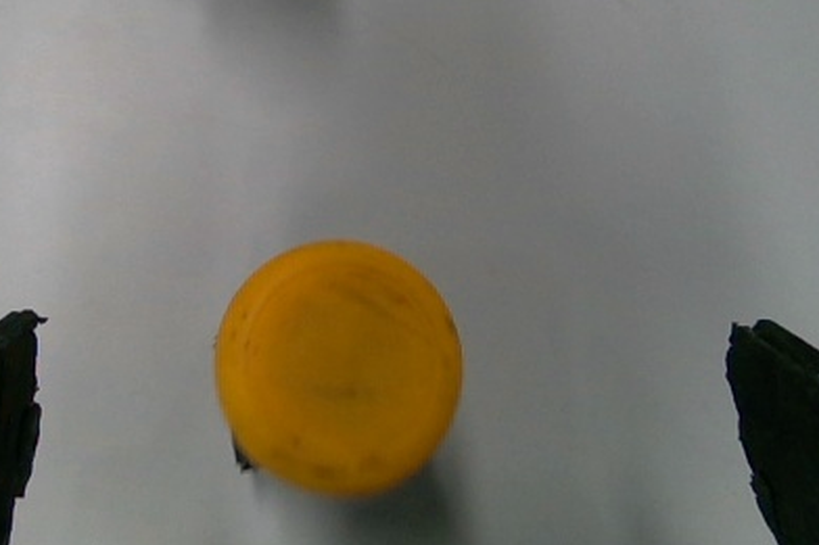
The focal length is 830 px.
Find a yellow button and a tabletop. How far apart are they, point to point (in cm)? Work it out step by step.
Yellow button: at (339, 366), depth ≈ 12.0 cm
Tabletop: at (638, 19), depth ≈ 23.3 cm
Difference across the image ≈ 11.2 cm
Depth difference = 23.3 − 12.0 = 11.3 cm
Total distance = √(difference across the image² + depth difference²) = √(11.2² + 11.3²) = 15.9 cm
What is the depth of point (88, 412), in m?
0.187
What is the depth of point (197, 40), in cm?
22.1
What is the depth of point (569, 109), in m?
0.222
